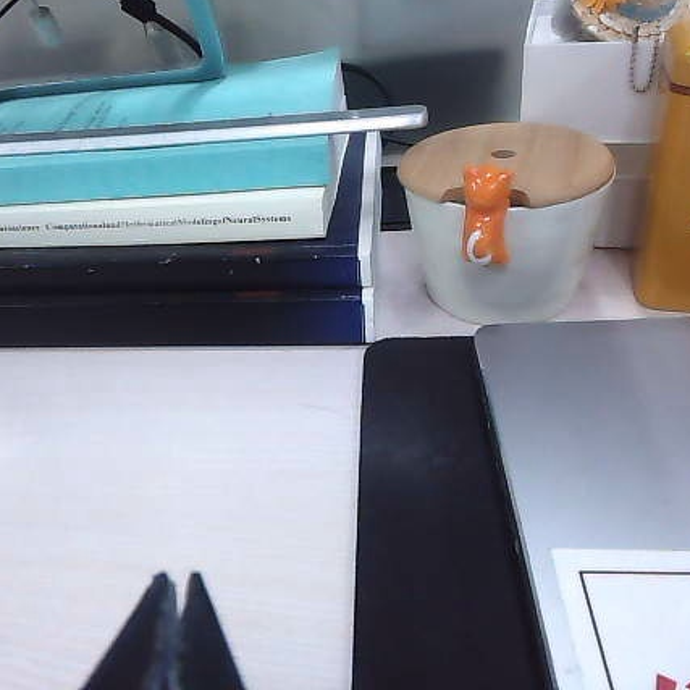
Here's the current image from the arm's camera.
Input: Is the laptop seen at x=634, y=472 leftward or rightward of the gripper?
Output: Right.
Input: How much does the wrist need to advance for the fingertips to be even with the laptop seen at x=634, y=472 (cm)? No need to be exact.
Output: 13 centimetres.
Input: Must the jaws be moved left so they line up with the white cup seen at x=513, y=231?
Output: No.
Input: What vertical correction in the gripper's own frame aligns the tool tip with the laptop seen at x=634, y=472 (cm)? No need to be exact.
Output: 11 centimetres down.
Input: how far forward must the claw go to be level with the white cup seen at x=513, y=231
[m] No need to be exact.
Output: 0.25 metres.
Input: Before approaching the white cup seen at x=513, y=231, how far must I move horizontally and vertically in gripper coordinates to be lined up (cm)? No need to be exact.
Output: 12 centimetres right, then 7 centimetres down.
